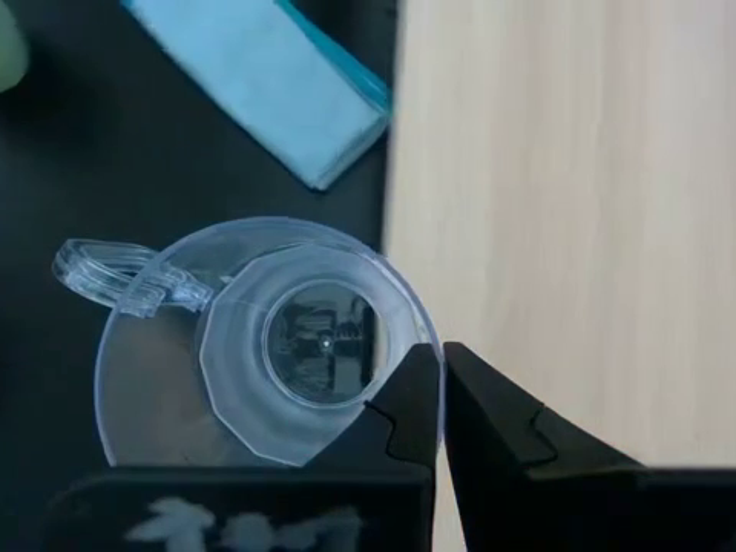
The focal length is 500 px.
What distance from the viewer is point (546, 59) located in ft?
0.882

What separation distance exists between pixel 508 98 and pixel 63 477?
0.397 meters

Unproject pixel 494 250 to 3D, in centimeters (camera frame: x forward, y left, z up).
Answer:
(25.3, -6.6, 1.3)

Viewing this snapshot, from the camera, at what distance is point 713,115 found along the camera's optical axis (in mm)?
266

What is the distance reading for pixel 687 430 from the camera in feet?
0.795

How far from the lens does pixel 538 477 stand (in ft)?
0.169

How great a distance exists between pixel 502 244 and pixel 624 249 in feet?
0.218

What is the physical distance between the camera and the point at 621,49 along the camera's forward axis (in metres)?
0.271

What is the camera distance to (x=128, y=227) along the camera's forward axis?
395 millimetres

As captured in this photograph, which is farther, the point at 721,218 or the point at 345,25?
the point at 345,25

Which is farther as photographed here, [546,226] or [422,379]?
[546,226]

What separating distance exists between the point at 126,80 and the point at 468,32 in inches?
11.45

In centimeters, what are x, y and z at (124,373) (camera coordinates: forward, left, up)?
(13.2, 6.3, -2.5)

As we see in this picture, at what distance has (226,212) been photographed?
0.399 metres

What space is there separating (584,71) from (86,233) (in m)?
0.370

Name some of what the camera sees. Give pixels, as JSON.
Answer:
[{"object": "handle", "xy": [111, 273]}]

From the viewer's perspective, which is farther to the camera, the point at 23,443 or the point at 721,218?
the point at 23,443

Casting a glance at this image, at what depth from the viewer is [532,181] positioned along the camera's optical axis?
0.259 m
